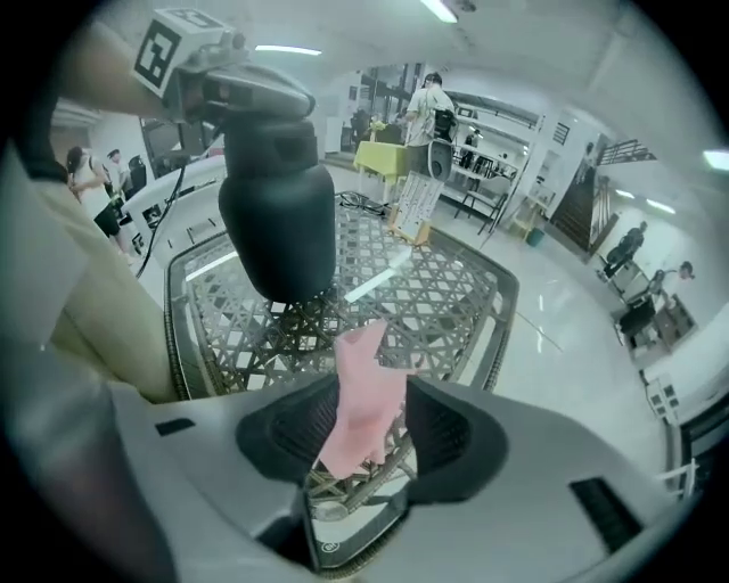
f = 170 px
far object the point at (226, 255) vs the point at (473, 378) ... The point at (226, 255)
the point at (338, 305) depth from viewpoint ... 27.5 cm
deeper of the point at (209, 325) and the point at (447, 255) ... The point at (447, 255)
